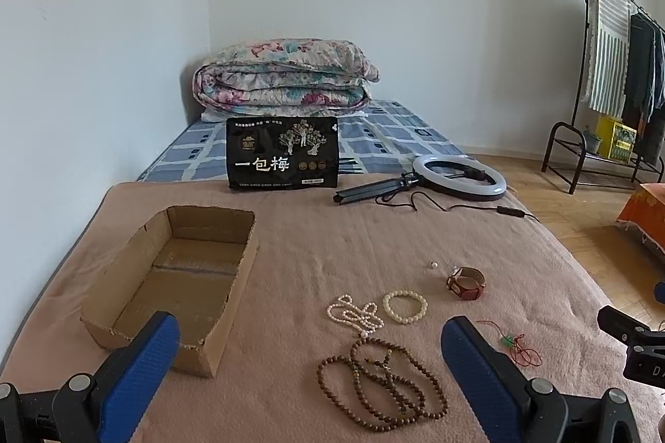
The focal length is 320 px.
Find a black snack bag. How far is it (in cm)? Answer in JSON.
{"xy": [283, 153], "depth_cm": 65.5}
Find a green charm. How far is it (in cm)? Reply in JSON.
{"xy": [508, 340], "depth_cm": 33.8}
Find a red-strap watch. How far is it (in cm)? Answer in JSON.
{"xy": [465, 283], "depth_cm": 43.2}
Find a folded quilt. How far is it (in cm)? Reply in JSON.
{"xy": [283, 75], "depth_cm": 116.5}
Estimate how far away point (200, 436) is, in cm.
25.3
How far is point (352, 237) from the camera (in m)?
0.537
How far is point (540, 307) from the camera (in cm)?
38.0
